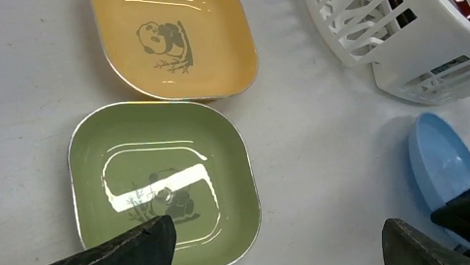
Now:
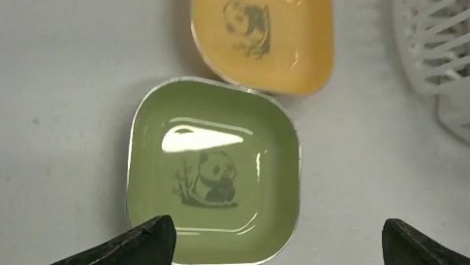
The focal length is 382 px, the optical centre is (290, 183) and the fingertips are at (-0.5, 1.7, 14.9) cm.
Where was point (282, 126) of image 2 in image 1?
[223, 129]
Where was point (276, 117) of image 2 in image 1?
[215, 122]
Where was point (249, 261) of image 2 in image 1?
[223, 264]
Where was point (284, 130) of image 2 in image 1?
[226, 133]
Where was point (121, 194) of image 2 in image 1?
[75, 233]
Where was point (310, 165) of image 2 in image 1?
[261, 160]
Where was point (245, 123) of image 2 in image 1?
[185, 135]
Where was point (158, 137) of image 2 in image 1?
[100, 168]
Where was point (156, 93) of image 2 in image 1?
[85, 125]
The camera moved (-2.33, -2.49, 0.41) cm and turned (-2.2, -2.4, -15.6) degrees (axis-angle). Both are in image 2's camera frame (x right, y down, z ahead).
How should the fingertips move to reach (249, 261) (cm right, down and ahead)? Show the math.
Match in image 1: (223, 264)
Lens distortion: small
With the camera's turn undone = (223, 264) rotated by (2.2, 2.4, 15.6) degrees = (223, 230)
Parallax in y = 230 - 261 = -31 px
Pixels from centre = 230 - 183 = 47 px
Depth = (focal length * move down - pixels from centre * move ahead) / parallax = (382 * (-2.49) - 47 * 0.41) / (-31) = (-951.18 - 19.27) / (-31) = -970.45 / (-31) = 31.3 cm
Right of the camera = (x - centre x) * depth / focal length = (249 - 290) * 31.3 / 382 = -3.4 cm
Down from the camera = (y - centre y) * depth / focal length = (261 - 183) * 31.3 / 382 = 6.4 cm
From the fingertips = (right, down, depth) - fingertips = (-3.4, 6.4, 31.3) - (-0.5, 1.7, 14.9) = (-2.9, 4.7, 16.4) cm
Between the fingers? no
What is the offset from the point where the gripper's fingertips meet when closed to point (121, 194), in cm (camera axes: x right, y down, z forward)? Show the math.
Match in image 1: (75, 233)
Lens distortion: small
With the camera's turn undone = (75, 233) rotated by (2.2, 2.4, 15.6) degrees = (92, 161)
Parallax in y = 161 - 194 = -33 px
Pixels from centre = 161 - 183 = -22 px
Depth = (focal length * move down - pixels from centre * move ahead) / parallax = (382 * (-2.49) - (-22) * 0.41) / (-33) = (-951.18 - (-9.02)) / (-33) = -942.16 / (-33) = 28.6 cm
Right of the camera = (x - centre x) * depth / focal length = (121 - 290) * 28.6 / 382 = -12.7 cm
Down from the camera = (y - centre y) * depth / focal length = (194 - 183) * 28.6 / 382 = 0.8 cm
From the fingertips = (right, down, depth) - fingertips = (-12.7, 0.8, 28.6) - (-0.5, 1.7, 14.9) = (-12.2, -0.9, 13.7) cm
Between the fingers? no
